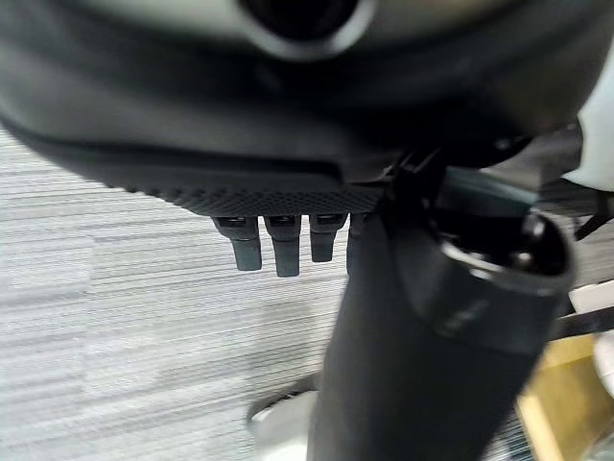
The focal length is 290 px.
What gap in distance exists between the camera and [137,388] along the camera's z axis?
499 millimetres

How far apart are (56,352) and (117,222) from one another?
242 mm

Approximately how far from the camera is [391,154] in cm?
6.0

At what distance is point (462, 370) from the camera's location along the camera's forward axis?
6.3 centimetres

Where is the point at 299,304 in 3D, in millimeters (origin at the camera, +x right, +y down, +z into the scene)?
(-40, 121, 558)

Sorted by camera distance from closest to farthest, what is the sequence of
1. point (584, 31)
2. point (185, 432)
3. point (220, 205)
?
point (584, 31)
point (220, 205)
point (185, 432)

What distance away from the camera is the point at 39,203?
21.21 inches

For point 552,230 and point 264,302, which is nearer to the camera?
point 552,230

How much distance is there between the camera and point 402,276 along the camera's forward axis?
6.5cm

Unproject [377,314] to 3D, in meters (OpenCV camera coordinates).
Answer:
(0.014, 0.018, 0.071)

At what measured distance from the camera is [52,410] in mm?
475

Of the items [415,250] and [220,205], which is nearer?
[415,250]

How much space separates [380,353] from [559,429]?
24.13 inches

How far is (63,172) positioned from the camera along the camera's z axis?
55.5 centimetres

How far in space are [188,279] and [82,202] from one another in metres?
0.250

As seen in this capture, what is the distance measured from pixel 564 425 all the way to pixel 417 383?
24.12 inches

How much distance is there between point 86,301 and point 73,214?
0.164 m

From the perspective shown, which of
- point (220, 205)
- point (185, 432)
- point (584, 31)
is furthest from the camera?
point (185, 432)

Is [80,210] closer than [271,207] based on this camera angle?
No

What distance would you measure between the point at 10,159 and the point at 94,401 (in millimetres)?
478

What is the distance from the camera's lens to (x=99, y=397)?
489 millimetres

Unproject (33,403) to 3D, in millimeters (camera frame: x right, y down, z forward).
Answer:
(-476, 267, 474)

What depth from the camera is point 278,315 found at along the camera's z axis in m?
0.550
